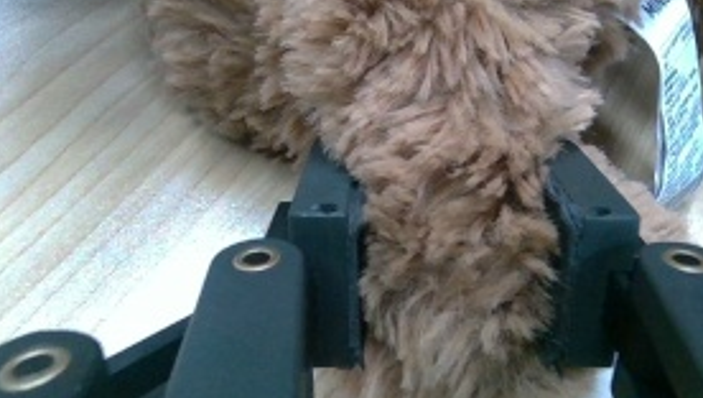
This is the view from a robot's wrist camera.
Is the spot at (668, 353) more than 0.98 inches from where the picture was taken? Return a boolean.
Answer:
true
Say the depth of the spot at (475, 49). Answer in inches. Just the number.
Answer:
3.3
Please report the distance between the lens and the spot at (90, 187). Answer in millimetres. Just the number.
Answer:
143
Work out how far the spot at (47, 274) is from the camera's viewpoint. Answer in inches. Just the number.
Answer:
5.1
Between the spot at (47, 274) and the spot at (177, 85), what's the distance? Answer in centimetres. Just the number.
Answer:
5.5
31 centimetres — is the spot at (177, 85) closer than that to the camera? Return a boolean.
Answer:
true
